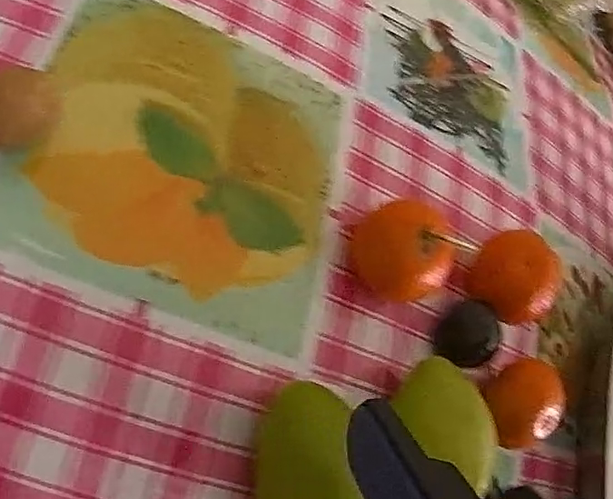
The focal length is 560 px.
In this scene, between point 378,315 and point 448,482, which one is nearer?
point 448,482

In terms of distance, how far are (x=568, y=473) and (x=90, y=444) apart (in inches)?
9.16

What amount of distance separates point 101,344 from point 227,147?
83mm

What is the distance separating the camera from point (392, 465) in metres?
0.10

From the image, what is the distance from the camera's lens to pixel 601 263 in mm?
316

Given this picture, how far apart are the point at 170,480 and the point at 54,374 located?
46 mm

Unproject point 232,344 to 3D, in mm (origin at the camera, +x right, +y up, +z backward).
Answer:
(-23, -30, -171)

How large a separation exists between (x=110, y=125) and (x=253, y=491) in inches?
4.95

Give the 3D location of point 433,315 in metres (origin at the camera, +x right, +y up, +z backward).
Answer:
(0.052, -0.026, -0.222)

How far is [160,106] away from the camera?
183 millimetres

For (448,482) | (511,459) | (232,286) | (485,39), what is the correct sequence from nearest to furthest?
(448,482) < (232,286) < (511,459) < (485,39)

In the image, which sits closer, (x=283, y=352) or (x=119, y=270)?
(x=119, y=270)

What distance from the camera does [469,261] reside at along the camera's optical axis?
24.3 centimetres

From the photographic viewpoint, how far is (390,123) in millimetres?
242

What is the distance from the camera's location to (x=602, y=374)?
253 millimetres

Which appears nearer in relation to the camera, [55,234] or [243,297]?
[55,234]

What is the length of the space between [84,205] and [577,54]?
40.8 centimetres

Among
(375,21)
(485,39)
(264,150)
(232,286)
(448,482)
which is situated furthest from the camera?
(485,39)

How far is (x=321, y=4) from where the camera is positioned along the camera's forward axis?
0.807 feet

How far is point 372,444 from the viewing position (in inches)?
4.20

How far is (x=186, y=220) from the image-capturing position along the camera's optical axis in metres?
0.18

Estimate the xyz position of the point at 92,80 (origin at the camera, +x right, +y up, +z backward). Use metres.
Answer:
(-0.070, 0.058, -0.172)

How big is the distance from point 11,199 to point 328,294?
11.1 cm
